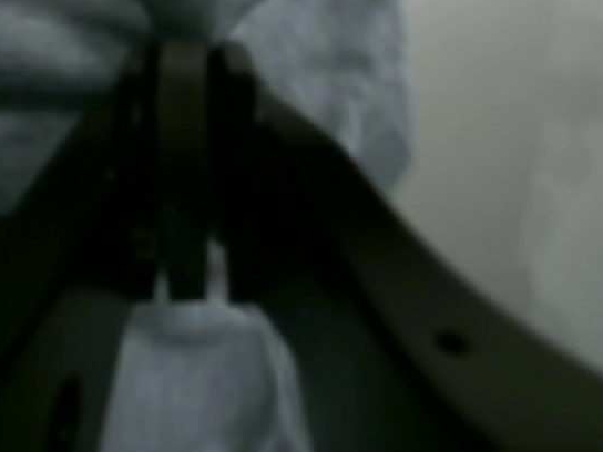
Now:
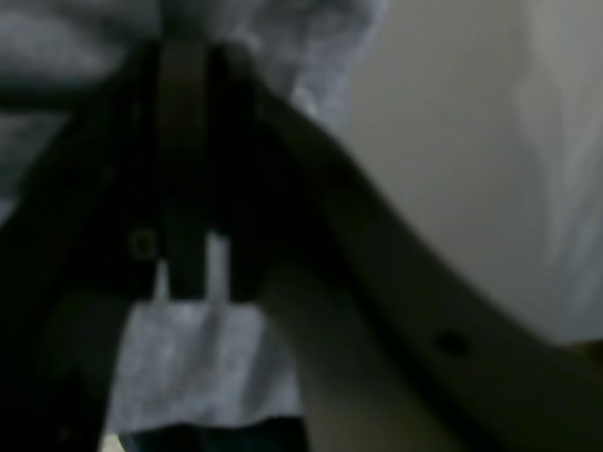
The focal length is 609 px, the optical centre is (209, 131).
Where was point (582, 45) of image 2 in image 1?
[592, 301]
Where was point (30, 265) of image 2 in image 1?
on the gripper
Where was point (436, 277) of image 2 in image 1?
on the gripper
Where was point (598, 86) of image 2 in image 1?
out of view
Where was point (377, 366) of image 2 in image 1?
on the gripper
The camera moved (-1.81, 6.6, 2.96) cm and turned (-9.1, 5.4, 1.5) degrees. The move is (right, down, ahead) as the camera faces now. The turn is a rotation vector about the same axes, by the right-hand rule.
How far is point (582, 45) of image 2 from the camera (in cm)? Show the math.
Match in image 1: (592, 301)
Lens distortion: small
Corrected for the turn = (592, 301) rotated by (9.1, -5.4, -1.5) degrees = (509, 186)
Parallax in y = 186 - 45 = 141 px
Pixels from centre = 186 - 131 = 55 px
Depth = (focal length * move down - pixels from centre * move ahead) / parallax = (609 * 6.6 - 55 * 2.96) / 141 = (4019.4 - 162.8) / 141 = 3856.6 / 141 = 27.4 cm
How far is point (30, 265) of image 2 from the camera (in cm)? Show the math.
Match in image 1: it moves with the camera, so can't triangulate
Estimated depth: about 6.7 cm
